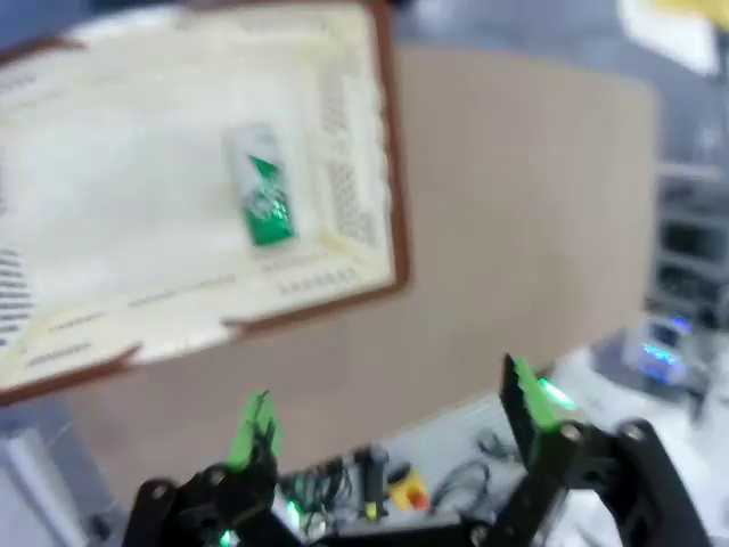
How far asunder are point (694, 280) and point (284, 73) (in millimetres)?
2761

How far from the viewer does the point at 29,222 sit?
1.178 ft

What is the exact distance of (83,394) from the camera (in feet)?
1.44

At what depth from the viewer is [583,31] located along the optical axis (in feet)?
5.48

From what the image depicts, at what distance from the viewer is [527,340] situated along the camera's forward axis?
0.73 metres

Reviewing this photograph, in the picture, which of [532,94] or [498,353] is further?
[498,353]

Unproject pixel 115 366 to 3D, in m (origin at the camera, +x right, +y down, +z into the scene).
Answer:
(-0.187, 0.064, 0.263)

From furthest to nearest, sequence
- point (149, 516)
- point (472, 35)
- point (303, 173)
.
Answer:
point (472, 35) > point (303, 173) > point (149, 516)

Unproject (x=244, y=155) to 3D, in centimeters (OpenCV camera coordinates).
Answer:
(-13.4, -13.8, 42.7)

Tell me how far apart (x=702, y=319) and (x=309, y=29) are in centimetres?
288.4

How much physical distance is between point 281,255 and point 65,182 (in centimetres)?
27.7

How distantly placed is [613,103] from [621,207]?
0.22 meters

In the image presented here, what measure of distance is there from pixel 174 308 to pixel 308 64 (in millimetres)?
310

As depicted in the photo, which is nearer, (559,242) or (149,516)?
(149,516)

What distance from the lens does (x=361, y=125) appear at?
1.143 ft

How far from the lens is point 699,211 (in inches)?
82.74

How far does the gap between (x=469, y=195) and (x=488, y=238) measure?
80 millimetres

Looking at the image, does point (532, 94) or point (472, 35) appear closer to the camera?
point (532, 94)

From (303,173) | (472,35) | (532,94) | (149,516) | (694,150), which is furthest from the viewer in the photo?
(694,150)

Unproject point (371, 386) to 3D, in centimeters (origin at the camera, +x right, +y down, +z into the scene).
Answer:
(0.9, 16.2, 61.3)

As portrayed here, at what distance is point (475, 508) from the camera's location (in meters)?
1.05

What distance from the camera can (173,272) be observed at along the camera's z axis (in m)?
0.45

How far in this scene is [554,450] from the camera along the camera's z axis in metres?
0.09
